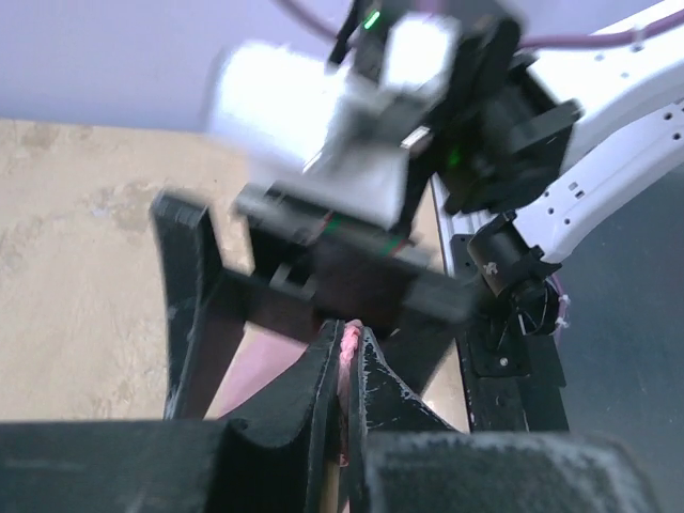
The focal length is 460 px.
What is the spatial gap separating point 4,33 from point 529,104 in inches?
25.54

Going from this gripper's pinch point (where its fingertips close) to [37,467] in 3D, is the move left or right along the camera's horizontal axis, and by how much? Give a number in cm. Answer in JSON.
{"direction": "left", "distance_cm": 2.3}

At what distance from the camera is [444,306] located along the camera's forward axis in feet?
0.50

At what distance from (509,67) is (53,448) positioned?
0.23 metres

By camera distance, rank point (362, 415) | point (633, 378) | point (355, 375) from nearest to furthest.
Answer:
1. point (362, 415)
2. point (355, 375)
3. point (633, 378)

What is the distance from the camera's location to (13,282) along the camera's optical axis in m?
0.54

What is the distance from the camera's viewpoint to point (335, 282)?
0.19m

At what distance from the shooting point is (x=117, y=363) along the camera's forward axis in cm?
50.0

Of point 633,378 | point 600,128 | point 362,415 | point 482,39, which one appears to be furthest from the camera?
point 633,378

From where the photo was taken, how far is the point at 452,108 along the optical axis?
21.2 centimetres

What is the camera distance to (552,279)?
602mm

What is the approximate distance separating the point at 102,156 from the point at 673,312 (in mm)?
815

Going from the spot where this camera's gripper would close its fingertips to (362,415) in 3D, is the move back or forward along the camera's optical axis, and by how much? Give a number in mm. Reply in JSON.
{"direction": "back", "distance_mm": 71}

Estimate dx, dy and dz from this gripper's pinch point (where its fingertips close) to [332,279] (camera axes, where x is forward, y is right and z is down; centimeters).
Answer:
(3.8, -0.6, -1.6)

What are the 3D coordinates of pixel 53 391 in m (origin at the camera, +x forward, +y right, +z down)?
(0.480, -0.290, 0.137)

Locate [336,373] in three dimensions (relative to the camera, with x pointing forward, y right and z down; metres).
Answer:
(0.108, -0.001, 0.028)

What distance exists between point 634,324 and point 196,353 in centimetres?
59.3

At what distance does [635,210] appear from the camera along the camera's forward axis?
27.28 inches

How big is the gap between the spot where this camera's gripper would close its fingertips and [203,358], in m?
0.08

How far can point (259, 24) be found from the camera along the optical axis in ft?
1.90

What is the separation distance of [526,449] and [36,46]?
0.75m

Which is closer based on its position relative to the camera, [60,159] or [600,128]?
[600,128]

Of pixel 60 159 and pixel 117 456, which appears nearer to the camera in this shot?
pixel 117 456

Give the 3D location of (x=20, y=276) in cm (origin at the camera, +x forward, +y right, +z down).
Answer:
(54.5, -36.4, 2.3)

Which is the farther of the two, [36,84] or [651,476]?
[36,84]

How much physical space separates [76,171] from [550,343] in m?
0.66

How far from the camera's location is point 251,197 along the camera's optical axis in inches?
7.10
